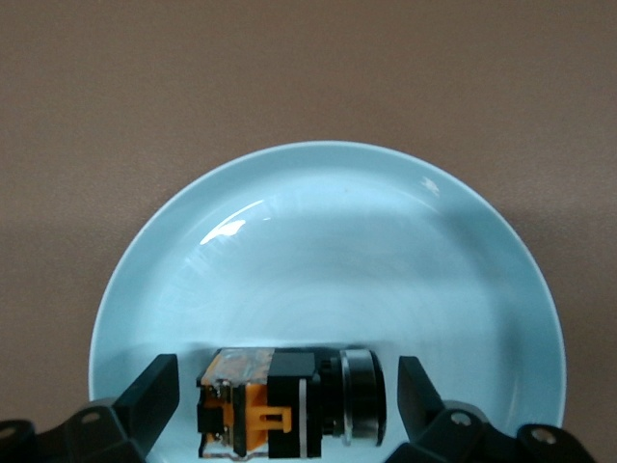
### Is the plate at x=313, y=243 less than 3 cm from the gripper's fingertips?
No.

